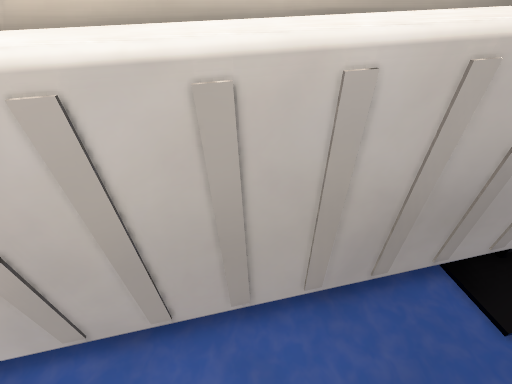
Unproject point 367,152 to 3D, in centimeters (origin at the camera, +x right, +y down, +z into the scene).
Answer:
(15.4, -5.5, 34.5)

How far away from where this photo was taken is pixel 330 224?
1.370 ft

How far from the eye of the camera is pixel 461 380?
0.509 m

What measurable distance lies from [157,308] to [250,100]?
1.349 ft

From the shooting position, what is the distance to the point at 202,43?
230 millimetres

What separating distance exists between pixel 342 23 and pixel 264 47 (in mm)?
92

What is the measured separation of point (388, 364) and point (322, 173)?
47.5cm

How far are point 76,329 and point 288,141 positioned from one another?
503 mm

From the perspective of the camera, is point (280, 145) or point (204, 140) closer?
point (204, 140)

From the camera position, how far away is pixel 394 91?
0.296 m

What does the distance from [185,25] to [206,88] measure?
0.327 ft

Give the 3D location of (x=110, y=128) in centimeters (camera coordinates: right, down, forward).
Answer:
(-14.8, -6.5, 25.4)

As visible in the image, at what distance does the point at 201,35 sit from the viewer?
0.231m

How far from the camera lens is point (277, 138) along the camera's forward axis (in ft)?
0.990

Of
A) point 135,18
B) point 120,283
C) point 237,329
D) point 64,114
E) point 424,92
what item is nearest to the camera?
point 64,114

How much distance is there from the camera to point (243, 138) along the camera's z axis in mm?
292

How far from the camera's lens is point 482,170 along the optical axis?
421 mm

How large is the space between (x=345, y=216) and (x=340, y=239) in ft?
0.197

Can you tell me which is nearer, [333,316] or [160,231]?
[160,231]

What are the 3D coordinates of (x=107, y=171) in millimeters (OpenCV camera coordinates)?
(-168, -23, 282)

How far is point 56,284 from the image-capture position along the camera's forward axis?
1.235ft

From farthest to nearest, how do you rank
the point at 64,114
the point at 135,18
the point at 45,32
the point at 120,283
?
1. the point at 120,283
2. the point at 135,18
3. the point at 45,32
4. the point at 64,114

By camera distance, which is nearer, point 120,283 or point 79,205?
point 79,205
